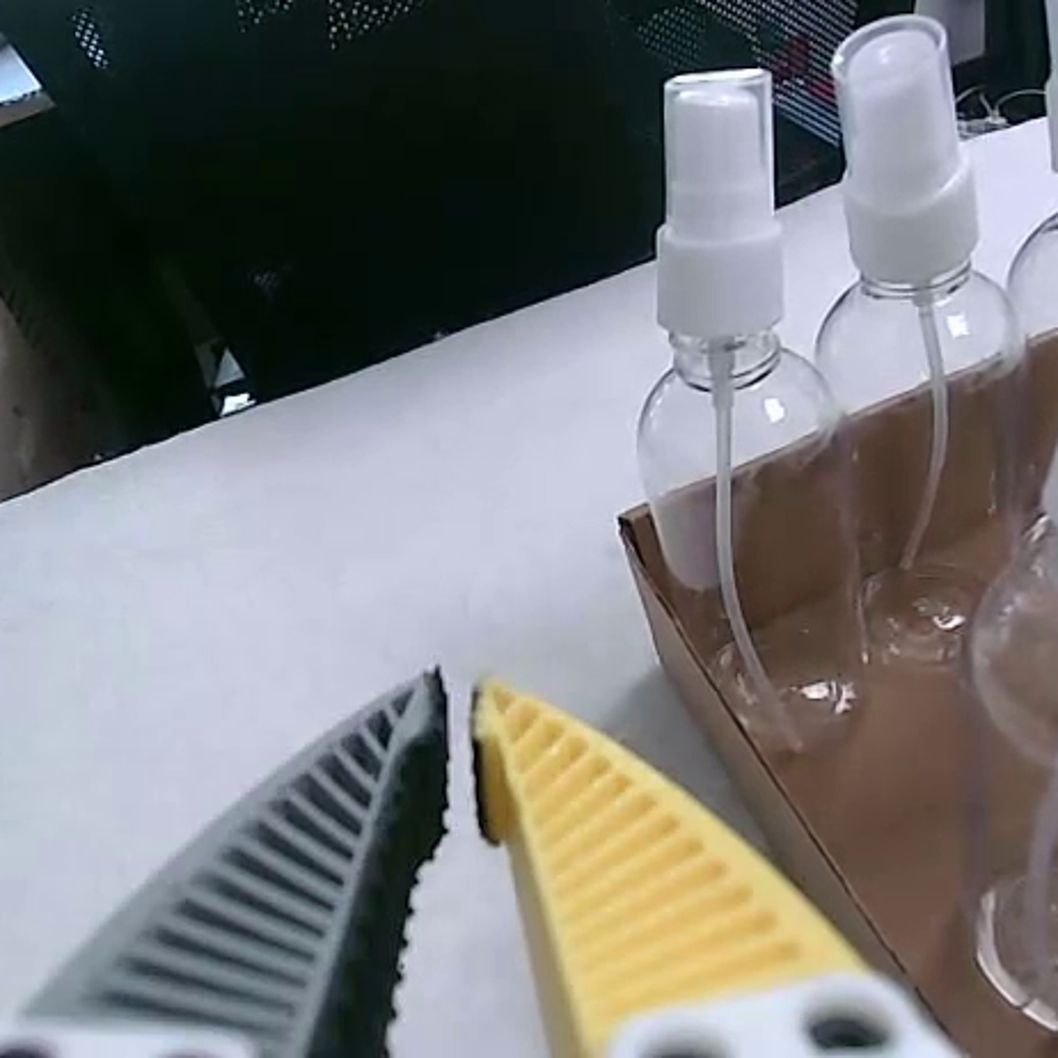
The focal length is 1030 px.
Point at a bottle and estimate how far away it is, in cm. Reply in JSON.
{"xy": [924, 326], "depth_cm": 20.1}
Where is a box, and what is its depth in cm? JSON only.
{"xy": [859, 816], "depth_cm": 23.2}
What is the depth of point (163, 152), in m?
0.56
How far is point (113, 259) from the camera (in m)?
1.60
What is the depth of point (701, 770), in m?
0.25
